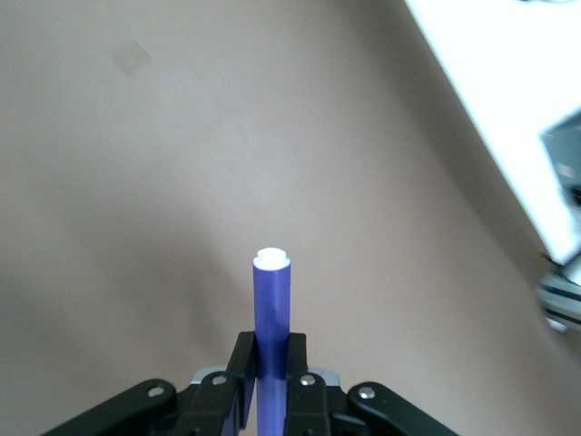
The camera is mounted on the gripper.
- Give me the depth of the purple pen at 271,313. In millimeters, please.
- 150 millimeters
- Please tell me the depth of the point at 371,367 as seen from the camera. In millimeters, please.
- 408 millimeters
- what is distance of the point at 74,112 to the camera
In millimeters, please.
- 325 millimeters
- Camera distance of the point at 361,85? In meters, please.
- 0.376 meters
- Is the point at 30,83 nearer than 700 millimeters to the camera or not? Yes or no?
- yes
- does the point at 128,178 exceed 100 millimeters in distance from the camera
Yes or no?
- yes
